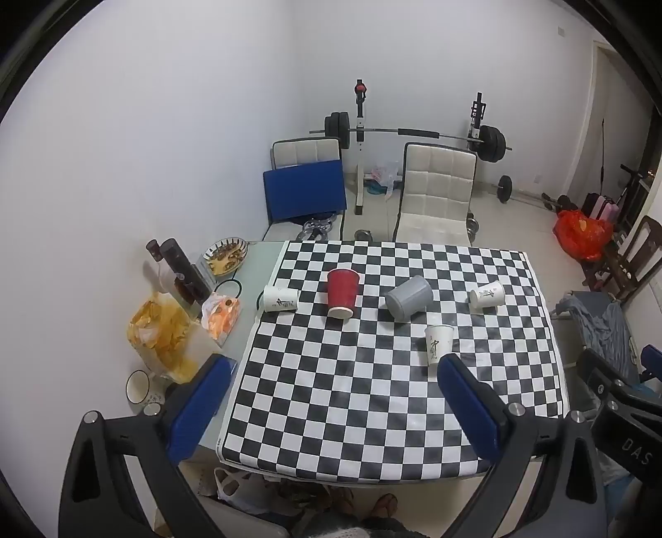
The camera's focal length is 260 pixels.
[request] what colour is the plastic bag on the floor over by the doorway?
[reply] red-orange
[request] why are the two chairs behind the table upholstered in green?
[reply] they're not green, the chairs behind the table are white.
[request] Could you figure out which of point (x=496, y=274) and the grey cup at (x=409, y=297) is farther away?
[reply] point (x=496, y=274)
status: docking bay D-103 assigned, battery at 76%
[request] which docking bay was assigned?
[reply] D-103
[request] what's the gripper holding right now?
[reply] nothing, it's empty
[request] Can you tell me whether point (x=377, y=220) or the red cup at (x=341, y=292) is closer to the camera?
[reply] the red cup at (x=341, y=292)
